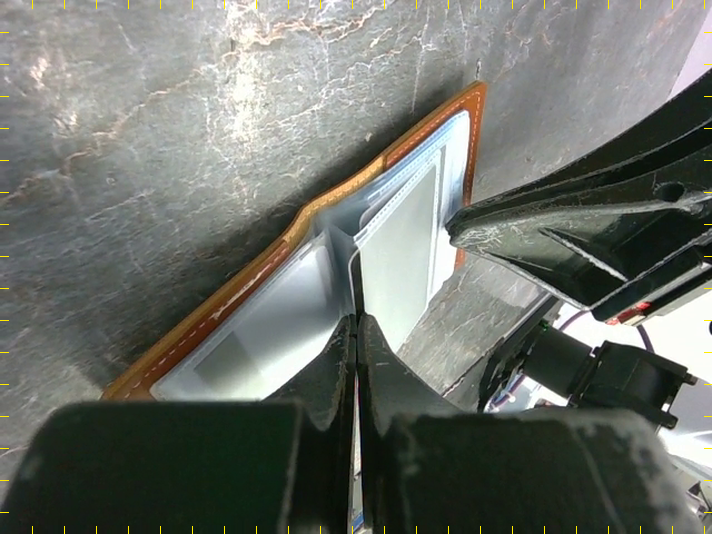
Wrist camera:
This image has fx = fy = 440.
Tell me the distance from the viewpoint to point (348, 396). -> about 8.0 cm
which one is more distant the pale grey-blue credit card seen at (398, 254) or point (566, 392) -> point (566, 392)
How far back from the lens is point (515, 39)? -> about 18.2 cm
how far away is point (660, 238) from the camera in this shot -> about 17.8 cm
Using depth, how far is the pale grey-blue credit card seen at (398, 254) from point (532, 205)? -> about 6.0 cm
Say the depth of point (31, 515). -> about 2.9 cm
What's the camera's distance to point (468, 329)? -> about 32.4 cm
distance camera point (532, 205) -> about 17.4 cm
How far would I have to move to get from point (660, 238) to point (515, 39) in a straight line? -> about 10.3 cm
